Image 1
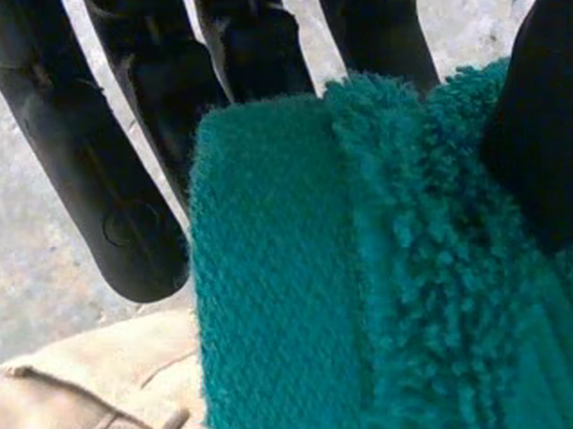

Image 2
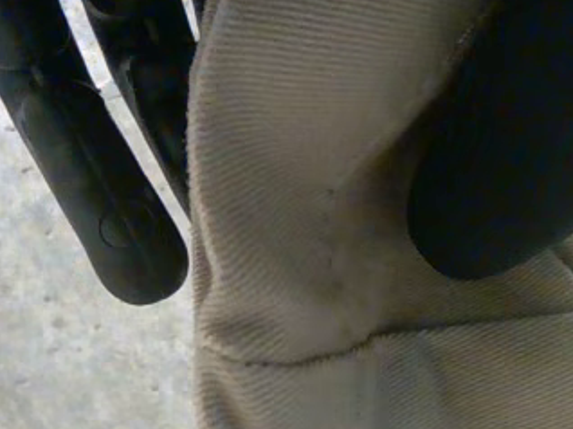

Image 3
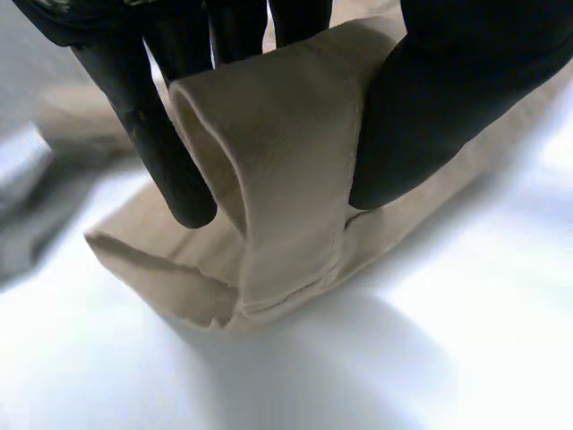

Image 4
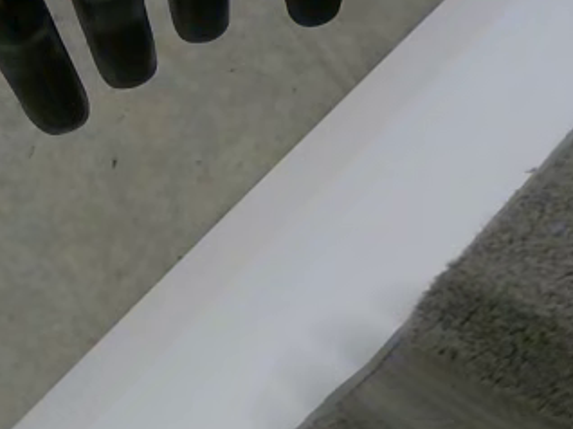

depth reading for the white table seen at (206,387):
381 mm.
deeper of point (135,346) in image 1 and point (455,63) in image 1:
Point (455,63) in image 1.
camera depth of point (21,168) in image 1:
528 mm.
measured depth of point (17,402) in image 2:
701 mm.
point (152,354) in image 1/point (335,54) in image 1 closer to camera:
Point (152,354) in image 1.
